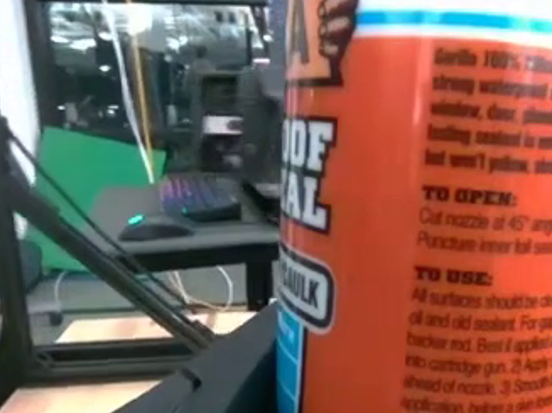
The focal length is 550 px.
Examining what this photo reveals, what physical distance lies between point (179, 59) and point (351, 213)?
3864mm

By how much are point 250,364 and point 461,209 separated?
3.7 centimetres

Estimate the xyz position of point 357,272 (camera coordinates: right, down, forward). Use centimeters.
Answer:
(1.0, 0.8, 6.4)

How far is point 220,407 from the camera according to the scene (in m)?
0.065

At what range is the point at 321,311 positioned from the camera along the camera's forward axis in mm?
69

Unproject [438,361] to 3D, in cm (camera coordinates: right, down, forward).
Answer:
(1.9, 1.8, 6.1)

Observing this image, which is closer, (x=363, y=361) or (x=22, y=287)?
(x=363, y=361)

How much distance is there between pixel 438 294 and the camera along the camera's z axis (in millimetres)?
60

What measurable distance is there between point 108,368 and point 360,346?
2.341ft

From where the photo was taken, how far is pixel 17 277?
621mm

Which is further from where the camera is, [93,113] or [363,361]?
[93,113]

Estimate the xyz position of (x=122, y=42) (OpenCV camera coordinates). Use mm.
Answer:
(-980, -1067, 3797)

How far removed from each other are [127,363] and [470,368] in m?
0.726

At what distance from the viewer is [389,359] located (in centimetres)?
6.3

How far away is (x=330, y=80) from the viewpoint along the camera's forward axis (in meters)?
0.066

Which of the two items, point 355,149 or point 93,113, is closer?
point 355,149

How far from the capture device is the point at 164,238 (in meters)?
1.292

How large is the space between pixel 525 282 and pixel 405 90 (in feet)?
0.085

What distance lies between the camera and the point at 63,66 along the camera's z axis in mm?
3894

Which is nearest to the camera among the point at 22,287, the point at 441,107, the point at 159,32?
the point at 441,107

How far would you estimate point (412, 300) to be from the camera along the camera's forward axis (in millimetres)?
61

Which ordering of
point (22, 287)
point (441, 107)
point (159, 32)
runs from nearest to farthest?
1. point (441, 107)
2. point (22, 287)
3. point (159, 32)

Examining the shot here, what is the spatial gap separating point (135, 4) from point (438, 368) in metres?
4.022
